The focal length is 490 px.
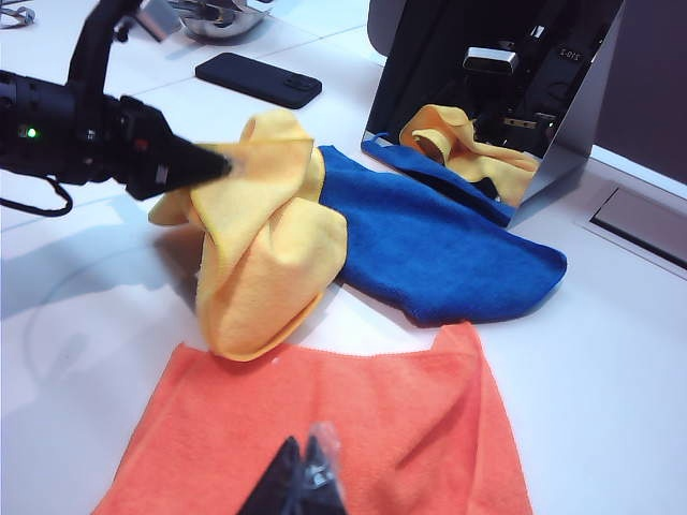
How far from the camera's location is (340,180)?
0.485 meters

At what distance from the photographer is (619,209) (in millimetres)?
534

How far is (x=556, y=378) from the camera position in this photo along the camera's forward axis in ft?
1.195

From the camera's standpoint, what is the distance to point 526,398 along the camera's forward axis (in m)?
0.348

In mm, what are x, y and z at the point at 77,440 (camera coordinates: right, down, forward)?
(-163, 110, 293)

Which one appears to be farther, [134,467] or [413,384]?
[413,384]

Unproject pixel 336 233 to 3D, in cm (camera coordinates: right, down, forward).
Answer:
(-1.0, -1.7, 37.2)

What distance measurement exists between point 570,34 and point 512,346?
0.265 meters

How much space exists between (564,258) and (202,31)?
0.611m

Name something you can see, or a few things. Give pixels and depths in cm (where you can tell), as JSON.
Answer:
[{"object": "rag", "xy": [269, 237], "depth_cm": 34.1}, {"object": "metal bowl", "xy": [216, 16]}, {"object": "black phone", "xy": [259, 81], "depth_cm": 65.0}, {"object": "orange cloth", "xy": [290, 402], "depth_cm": 31.6}]

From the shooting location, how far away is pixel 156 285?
0.387 metres

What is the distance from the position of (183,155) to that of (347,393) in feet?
0.641

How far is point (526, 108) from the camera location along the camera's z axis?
0.459m

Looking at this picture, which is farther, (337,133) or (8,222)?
(337,133)

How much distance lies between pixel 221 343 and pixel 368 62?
575 mm

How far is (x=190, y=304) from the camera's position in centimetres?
37.8

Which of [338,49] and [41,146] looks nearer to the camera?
[41,146]

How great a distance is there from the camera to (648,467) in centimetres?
32.0
